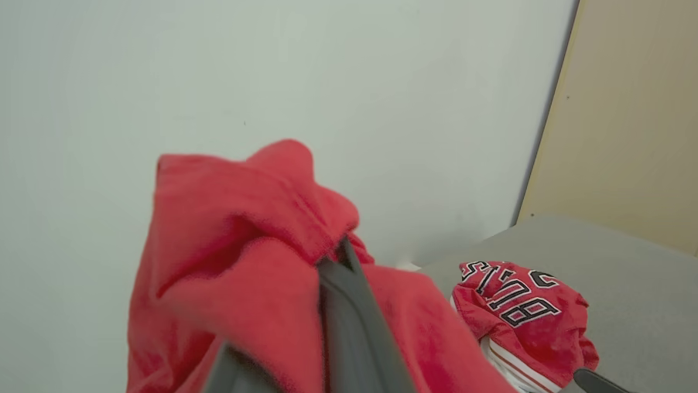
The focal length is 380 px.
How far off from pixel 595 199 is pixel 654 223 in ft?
0.629

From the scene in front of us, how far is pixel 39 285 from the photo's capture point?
1.500 feet

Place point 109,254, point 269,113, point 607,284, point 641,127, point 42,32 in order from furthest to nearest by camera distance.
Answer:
1. point 641,127
2. point 607,284
3. point 269,113
4. point 109,254
5. point 42,32

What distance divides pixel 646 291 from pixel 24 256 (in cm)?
101.2

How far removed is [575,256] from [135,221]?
2.849 ft

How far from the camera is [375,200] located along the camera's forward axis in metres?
0.966

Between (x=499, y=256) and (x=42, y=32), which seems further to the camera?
(x=499, y=256)

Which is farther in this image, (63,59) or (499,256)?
(499,256)

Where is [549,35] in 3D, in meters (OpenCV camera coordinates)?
(0.736, -0.594, 1.458)

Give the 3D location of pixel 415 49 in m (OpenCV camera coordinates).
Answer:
(0.154, -0.345, 0.901)

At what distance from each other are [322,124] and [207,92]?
0.854 ft

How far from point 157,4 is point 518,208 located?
5.418ft

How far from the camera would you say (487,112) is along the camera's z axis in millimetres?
1259

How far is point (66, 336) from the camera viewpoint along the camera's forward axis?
0.503 meters

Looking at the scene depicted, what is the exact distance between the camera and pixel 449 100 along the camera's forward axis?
1075 mm

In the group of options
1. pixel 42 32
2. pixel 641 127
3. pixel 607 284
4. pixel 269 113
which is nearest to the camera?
pixel 42 32

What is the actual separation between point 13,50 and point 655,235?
1.806 metres

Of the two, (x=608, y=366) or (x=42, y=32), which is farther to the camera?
(x=608, y=366)

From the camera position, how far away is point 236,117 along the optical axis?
60.7 cm

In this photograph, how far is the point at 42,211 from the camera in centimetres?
43.5

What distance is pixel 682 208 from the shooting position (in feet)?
4.501

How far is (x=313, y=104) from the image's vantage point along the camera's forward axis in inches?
28.48

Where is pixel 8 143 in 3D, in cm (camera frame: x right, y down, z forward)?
(-40.3, -6.3, 38.7)
